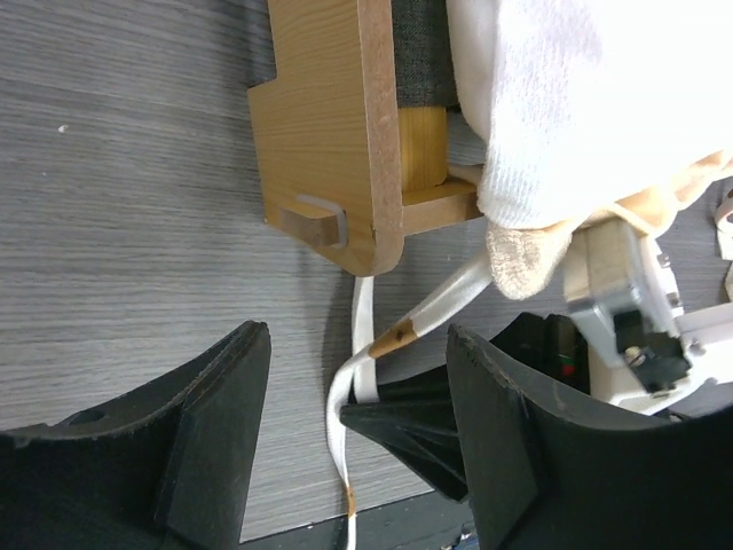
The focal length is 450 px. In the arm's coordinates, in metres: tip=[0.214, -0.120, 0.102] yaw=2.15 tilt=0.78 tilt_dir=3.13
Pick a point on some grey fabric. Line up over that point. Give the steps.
Grey fabric: at (424, 65)
Where the gripper would land: (271, 274)
Offset right in the image ≈ 0.028 m
Offset up in the image ≈ 0.085 m
Image right, in the arm's axes = (cos(yaw), sin(yaw)) = (cos(2.15), sin(2.15)) = (-0.547, 0.837)
Image up, in the arm's axes = (-sin(yaw), cos(yaw)) = (-0.837, -0.547)
Move = offset right × image right + offset up × image up = 0.028 × (-0.547, 0.837) + 0.085 × (-0.837, -0.547) = (-0.086, -0.023) m
Goal = tip + move = (0.214, -0.120) + (-0.086, -0.023) = (0.128, -0.143) m
Distance to move = √((-0.086)² + (-0.023)²) = 0.089 m
Already lined up (within 0.02 m)? 0.089 ≥ 0.02, so no
